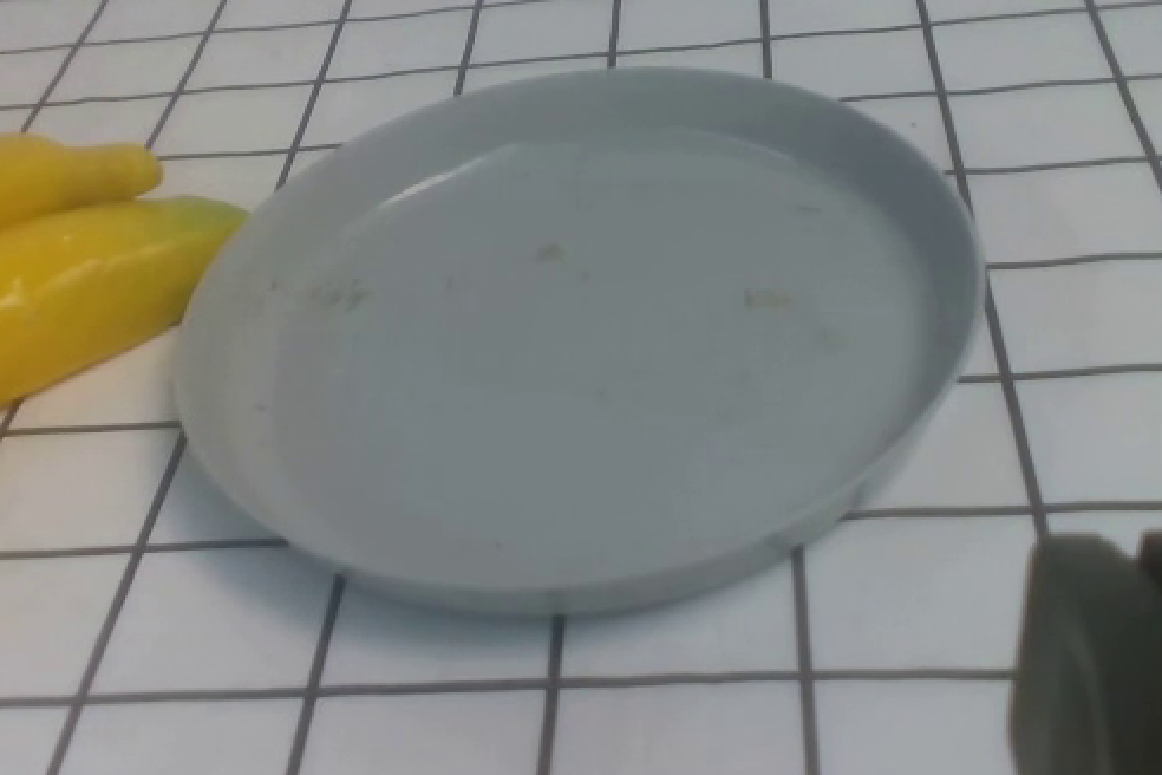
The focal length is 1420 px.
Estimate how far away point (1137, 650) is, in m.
0.09
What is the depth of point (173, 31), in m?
0.48
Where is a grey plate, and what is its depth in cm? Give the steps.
Pixel: (575, 343)
Endpoints: (177, 400), (984, 284)
Size in pixels = √((984 − 177)² + (400 − 284)²) = 815 px
Physical size ≈ 18.3 cm
Depth = focal length × physical size / size in pixels = 1420 × 18.3 / 815 = 31.9 cm
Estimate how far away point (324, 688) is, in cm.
27.8
